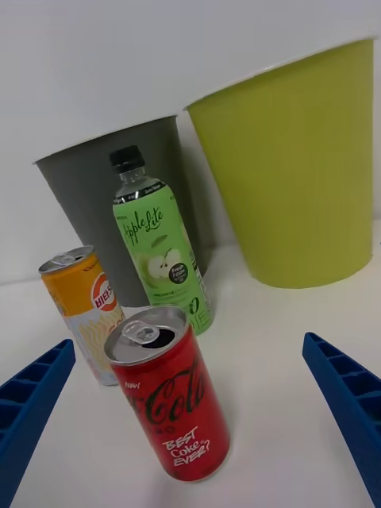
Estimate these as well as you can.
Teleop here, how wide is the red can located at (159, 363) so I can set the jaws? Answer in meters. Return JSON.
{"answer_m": 0.047}
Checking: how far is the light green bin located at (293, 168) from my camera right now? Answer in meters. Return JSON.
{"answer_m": 0.297}
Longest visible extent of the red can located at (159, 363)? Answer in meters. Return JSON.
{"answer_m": 0.111}
